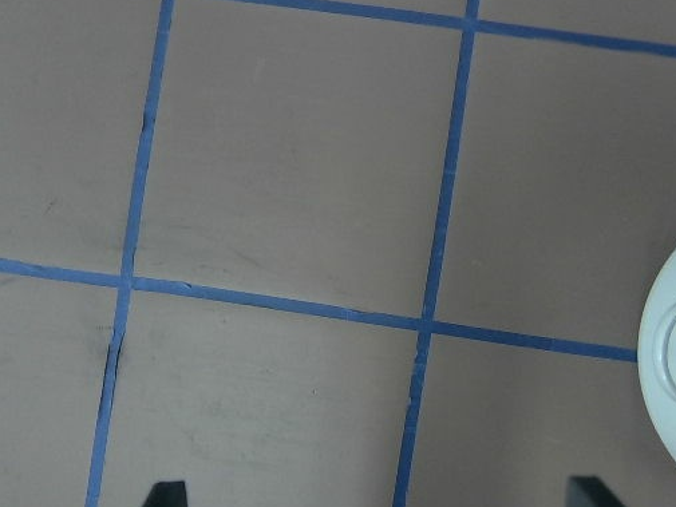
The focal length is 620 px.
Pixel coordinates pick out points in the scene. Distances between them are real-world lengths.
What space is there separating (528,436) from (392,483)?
110mm

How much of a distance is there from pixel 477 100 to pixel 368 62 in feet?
0.295

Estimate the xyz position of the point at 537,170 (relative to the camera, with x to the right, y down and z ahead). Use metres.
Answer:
(0.154, -0.064, 0.484)

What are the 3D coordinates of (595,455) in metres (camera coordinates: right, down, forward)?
(0.197, 0.155, 0.475)

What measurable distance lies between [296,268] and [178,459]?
0.178 meters

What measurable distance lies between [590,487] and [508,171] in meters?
0.375

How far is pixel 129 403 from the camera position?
1.596ft

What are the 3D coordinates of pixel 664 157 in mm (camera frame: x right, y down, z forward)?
(251, -74, 482)

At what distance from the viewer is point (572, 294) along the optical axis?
1.575 feet

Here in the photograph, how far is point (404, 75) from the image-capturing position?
0.490 metres

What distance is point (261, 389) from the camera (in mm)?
484

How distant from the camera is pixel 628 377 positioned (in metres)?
0.477

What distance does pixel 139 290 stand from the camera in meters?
0.489

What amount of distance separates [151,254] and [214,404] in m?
0.129

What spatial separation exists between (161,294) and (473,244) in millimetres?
249

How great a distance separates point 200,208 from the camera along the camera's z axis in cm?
49.0

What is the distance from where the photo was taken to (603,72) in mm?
486

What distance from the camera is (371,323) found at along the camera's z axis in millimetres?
484
